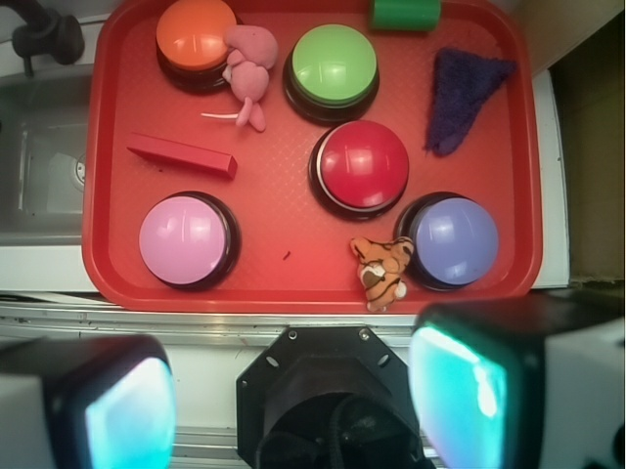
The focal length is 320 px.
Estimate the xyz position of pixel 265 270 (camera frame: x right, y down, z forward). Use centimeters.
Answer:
(-2.8, 2.8, 29.0)

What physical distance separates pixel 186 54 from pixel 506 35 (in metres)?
0.305

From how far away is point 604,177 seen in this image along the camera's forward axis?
278 millimetres

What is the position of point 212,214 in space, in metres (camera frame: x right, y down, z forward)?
(-0.068, -0.020, 0.259)

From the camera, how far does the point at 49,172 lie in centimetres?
35.5

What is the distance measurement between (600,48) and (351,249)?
310 mm

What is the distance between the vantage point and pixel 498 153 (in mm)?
301

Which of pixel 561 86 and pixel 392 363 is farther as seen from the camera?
pixel 561 86

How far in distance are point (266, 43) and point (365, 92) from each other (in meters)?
0.092

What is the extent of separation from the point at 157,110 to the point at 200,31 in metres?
0.080

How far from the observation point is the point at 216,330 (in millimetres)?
287

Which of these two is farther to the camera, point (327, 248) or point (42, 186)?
point (42, 186)

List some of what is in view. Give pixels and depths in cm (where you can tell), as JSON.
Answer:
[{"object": "blue button", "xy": [452, 239], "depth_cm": 26.7}, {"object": "tray", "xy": [293, 278], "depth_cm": 29.0}, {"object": "red button", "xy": [360, 166], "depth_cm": 26.6}, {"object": "tiger toy", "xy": [381, 271], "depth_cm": 26.6}, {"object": "green cylinder", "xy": [404, 13]}]

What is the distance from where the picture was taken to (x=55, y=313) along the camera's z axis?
290 mm

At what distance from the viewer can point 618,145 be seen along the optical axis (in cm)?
26.1

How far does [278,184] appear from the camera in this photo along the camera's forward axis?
0.293 meters

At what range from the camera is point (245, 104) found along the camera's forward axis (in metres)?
0.270
